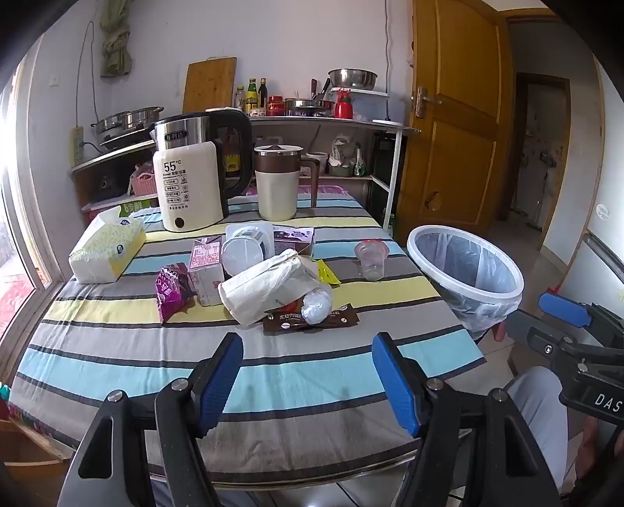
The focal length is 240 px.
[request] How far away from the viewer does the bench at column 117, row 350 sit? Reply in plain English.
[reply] Around 0.184 metres.
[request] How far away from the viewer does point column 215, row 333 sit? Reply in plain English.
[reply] Around 0.222 metres.
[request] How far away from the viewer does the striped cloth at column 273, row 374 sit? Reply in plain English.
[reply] Around 0.189 metres.
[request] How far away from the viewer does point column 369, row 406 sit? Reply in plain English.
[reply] Around 0.166 metres.
